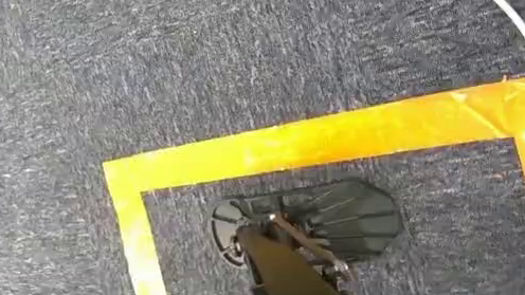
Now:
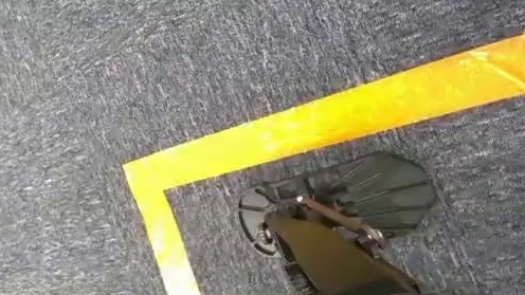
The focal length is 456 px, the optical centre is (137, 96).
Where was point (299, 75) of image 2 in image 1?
[284, 95]
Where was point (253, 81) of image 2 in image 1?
[239, 96]
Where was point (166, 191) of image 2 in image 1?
[143, 193]
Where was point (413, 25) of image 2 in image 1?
[399, 60]
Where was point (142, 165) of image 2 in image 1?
[121, 165]
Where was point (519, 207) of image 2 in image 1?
[477, 244]
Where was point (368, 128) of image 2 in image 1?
[345, 154]
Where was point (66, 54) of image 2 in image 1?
[56, 47]
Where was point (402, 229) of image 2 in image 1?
[366, 254]
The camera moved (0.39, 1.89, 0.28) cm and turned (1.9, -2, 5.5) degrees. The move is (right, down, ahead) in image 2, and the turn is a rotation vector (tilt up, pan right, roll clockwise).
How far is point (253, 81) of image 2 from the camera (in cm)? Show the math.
Same point in image 1: (239, 96)
Lens distortion: small
Without the rotation = (239, 96) rotated by (-1.9, 2, -5.5) degrees = (256, 101)
Shift in y = 101 - 81 = 20 px
Pixels from centre = 101 - 96 = 5 px
Depth = (focal length × move down - pixels from centre × move ahead) / shift = (456 × 1.89 - 5 × 0.28) / 20 = (861.84 - 1.4) / 20 = 860.44 / 20 = 43.0 cm
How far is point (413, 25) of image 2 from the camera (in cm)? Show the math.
Same point in image 1: (399, 60)
Lens distortion: small
Without the rotation = (399, 60) rotated by (-1.9, 2, -5.5) degrees = (416, 48)
Shift in y = 48 - 25 = 23 px
Pixels from centre = 48 - 96 = -48 px
Depth = (focal length × move down - pixels from centre × move ahead) / shift = (456 × 1.89 - (-48) × 0.28) / 23 = (861.84 - (-13.44)) / 23 = 875.28 / 23 = 38.1 cm
